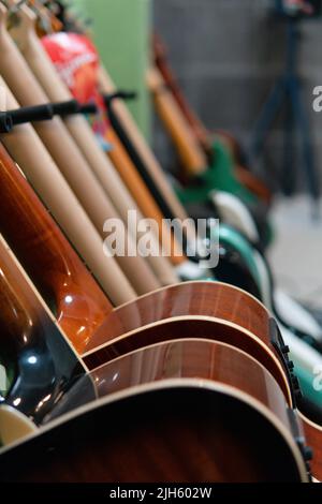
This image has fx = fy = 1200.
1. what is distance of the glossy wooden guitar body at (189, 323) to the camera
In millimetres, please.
about 1954 mm
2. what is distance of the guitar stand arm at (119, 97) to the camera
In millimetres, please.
about 2989 mm
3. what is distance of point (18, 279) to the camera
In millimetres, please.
about 1960 mm
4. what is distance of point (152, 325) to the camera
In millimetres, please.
about 1970 mm
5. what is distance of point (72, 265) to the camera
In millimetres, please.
about 2130 mm
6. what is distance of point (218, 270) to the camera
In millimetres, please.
about 2617 mm
